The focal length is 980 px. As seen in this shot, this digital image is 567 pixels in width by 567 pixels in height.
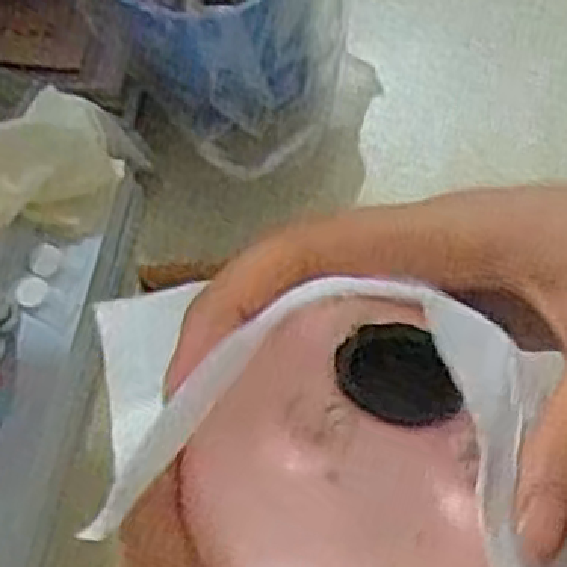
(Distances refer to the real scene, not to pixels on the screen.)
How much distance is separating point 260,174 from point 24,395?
206 mm

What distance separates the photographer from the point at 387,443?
0.20m

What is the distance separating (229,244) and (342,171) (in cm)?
10.0

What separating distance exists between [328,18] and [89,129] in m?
0.17

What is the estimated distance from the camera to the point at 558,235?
24.9 cm

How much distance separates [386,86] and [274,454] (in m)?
0.54

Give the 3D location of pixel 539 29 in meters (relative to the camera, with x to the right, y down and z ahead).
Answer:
(0.184, -0.181, 0.709)

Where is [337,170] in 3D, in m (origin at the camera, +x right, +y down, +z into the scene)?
(0.038, -0.076, 0.675)

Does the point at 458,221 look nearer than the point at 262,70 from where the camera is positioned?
Yes

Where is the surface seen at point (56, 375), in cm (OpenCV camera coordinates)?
(-13.6, 5.7, 60.4)

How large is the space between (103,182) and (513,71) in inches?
11.70

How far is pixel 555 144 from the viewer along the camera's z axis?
68.6 cm

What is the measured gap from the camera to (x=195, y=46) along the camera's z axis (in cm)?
60.2

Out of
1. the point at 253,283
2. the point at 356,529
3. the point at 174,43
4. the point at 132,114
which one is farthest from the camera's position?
the point at 132,114

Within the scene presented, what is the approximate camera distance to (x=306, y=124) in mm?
678

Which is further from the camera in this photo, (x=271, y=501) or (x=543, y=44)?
(x=543, y=44)

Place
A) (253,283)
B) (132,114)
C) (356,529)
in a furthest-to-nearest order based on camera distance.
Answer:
(132,114), (253,283), (356,529)

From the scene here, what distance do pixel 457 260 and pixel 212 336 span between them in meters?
0.06

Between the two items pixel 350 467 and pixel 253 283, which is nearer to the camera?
pixel 350 467

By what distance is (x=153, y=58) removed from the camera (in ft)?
2.03

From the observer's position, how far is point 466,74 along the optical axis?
70.0 cm

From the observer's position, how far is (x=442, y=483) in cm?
20.2

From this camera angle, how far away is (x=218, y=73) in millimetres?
613
